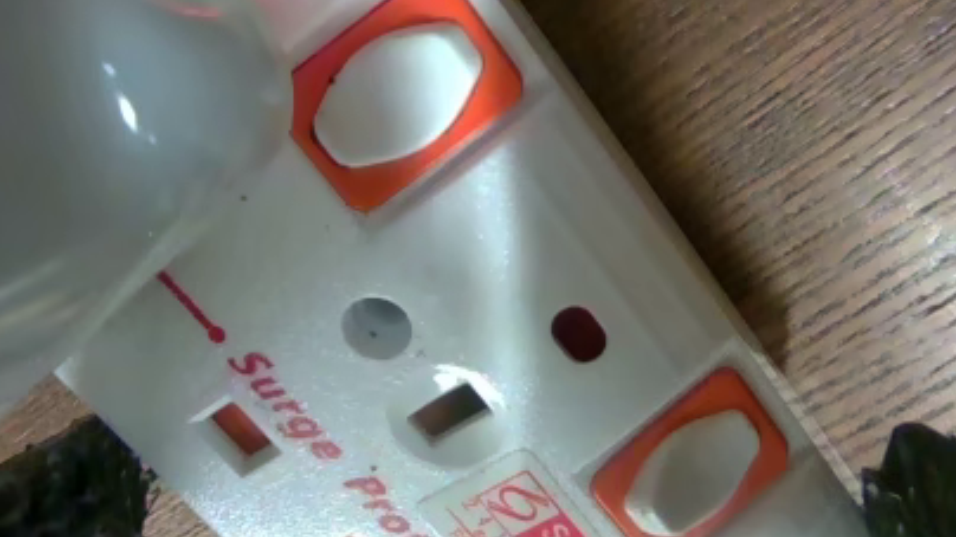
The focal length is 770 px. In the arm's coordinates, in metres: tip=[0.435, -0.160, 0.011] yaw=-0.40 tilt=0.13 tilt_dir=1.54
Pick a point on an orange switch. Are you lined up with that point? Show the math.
Orange switch: pixel (706, 457)
Going straight down, the gripper lands at: (512, 456)
Offset right in the image ≈ 0.023 m
Offset up in the image ≈ 0.005 m
Image right, in the arm's axes = (cos(yaw), sin(yaw)) = (cos(-0.40), sin(-0.40)) = (0.921, -0.389)
Image up, in the arm's axes = (-sin(yaw), cos(yaw)) = (0.389, 0.921)
Move = offset right × image right + offset up × image up = 0.023 × (0.921, -0.389) + 0.005 × (0.389, 0.921) = (0.023, -0.004) m
Goal = tip + move = (0.435, -0.160) + (0.023, -0.004) = (0.458, -0.164) m
Length of the move = √(0.023² + (-0.004)²) = 0.023 m
Lined up (within 0.02 m)? 0.023 ≥ 0.02, so no
